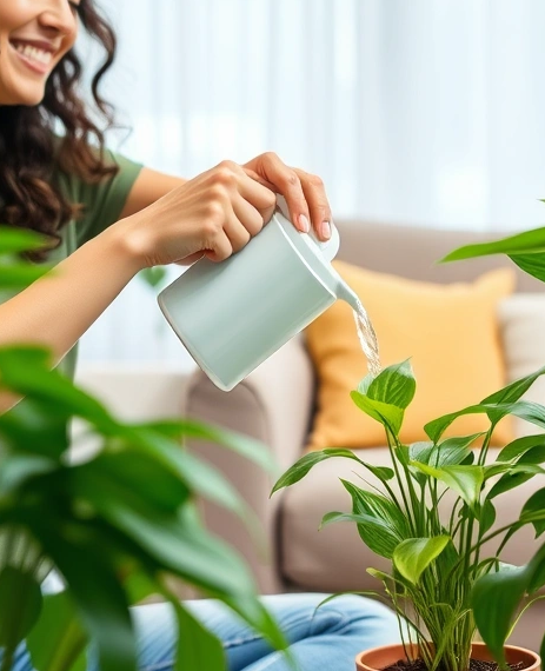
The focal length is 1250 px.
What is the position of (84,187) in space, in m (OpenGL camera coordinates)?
(-0.26, 0.21, -1.76)

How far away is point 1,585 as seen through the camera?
63 centimetres

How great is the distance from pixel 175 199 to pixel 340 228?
164cm

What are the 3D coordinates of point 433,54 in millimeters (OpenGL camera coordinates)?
(447, 779, -3398)

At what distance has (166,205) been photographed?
119 cm

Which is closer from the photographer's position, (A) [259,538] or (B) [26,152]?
(A) [259,538]

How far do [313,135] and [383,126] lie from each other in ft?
0.65

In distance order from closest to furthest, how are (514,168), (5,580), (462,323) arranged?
(5,580)
(462,323)
(514,168)

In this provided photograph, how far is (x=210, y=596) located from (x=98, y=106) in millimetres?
1330

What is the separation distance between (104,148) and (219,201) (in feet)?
2.10

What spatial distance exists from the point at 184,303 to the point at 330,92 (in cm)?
237

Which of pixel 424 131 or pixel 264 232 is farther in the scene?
pixel 424 131

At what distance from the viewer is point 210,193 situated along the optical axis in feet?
3.79

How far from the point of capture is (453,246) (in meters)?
2.75

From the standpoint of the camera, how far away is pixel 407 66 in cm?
341

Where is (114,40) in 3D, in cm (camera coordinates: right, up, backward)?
(-24, 44, -185)

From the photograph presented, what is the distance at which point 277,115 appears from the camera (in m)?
3.49

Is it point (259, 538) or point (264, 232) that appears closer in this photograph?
point (259, 538)

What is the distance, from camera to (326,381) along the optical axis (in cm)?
252

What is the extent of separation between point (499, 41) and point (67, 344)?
2.44m

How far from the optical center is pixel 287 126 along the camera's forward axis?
350 cm

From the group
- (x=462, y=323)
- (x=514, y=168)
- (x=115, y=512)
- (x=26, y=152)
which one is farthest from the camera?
(x=514, y=168)

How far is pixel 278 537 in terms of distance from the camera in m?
2.19
